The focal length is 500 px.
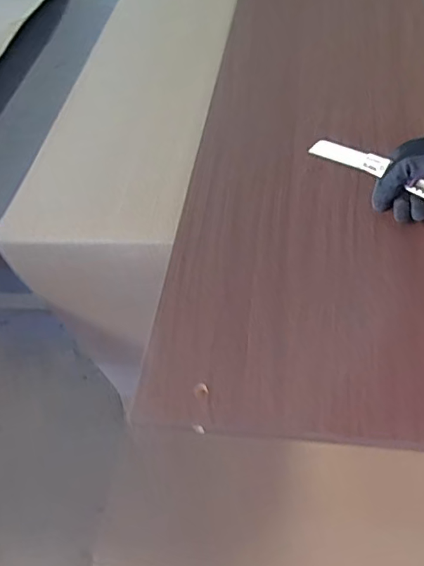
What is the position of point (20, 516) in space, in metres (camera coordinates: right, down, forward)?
(-0.403, 0.494, 1.075)

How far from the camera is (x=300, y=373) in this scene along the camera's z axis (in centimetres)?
46.4

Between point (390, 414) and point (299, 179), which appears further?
point (299, 179)

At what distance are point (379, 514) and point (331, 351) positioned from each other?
76.7cm

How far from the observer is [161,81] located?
1279mm

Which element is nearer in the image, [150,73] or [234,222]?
[234,222]

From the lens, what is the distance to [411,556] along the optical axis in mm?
995

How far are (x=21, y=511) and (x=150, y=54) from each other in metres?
1.09

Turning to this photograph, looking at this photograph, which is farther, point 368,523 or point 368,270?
point 368,523

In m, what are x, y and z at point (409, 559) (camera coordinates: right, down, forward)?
(0.401, 0.558, 0.994)

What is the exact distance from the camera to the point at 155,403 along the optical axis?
464mm

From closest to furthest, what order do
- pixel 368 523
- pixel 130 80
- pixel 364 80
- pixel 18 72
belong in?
pixel 364 80, pixel 18 72, pixel 368 523, pixel 130 80

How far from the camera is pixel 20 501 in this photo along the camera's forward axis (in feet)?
3.56

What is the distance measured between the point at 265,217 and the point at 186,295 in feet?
0.49

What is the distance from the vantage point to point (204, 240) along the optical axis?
1.936ft

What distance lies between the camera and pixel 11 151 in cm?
82.8

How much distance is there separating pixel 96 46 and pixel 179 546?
1090 mm

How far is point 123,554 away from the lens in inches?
41.85

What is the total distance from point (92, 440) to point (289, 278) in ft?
2.71

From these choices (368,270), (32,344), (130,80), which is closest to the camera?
(368,270)

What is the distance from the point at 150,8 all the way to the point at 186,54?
174 mm

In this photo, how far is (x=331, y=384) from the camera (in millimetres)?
451

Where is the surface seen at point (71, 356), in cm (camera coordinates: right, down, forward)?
(-37.2, 19.4, 134.0)
